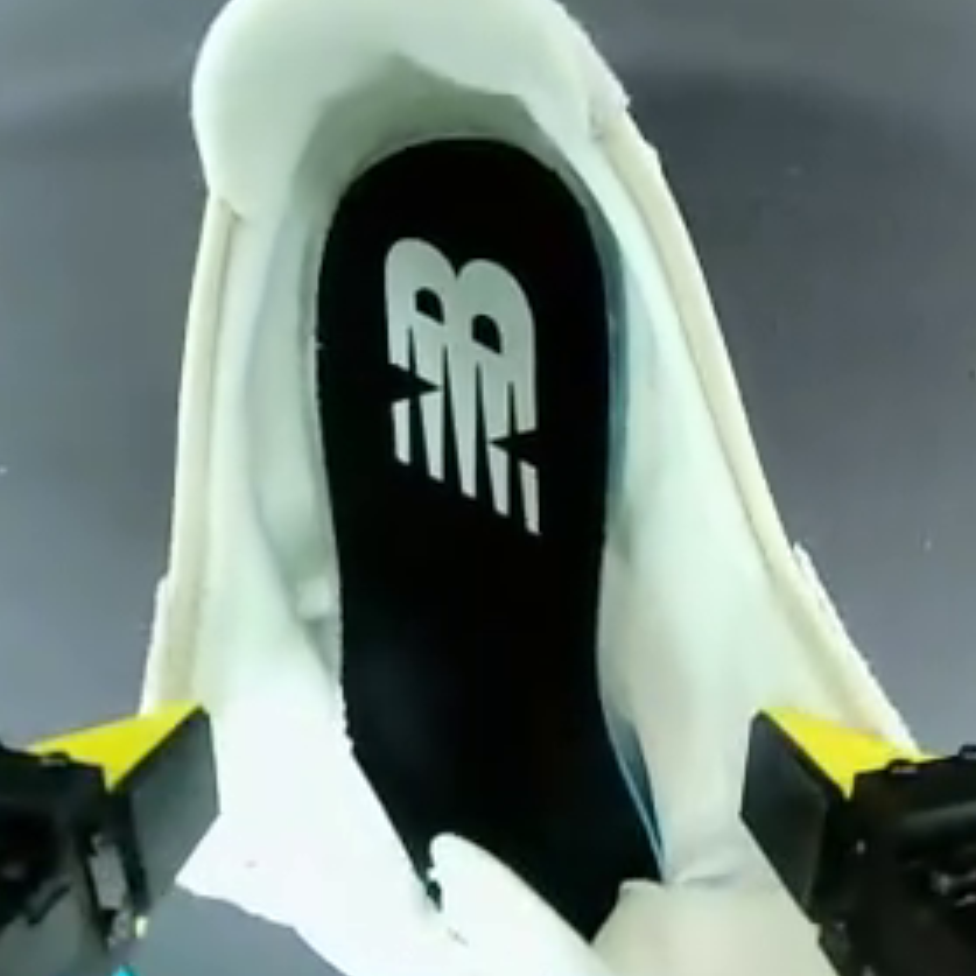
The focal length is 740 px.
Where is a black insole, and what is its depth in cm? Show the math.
Location: (460, 299)
Opposite edges: (341, 552), (603, 530)
Span in pixels = √((603 - 341)² + (552 - 530)²) = 263 px
True span ≈ 5.4 cm
Depth = focal length · true span / span in pixels = 740 · 5.4 / 263 = 15.2 cm
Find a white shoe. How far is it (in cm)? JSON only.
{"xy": [491, 596], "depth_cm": 15.1}
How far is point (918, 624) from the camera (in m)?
0.191
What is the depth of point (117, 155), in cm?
17.9
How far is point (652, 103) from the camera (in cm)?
17.0
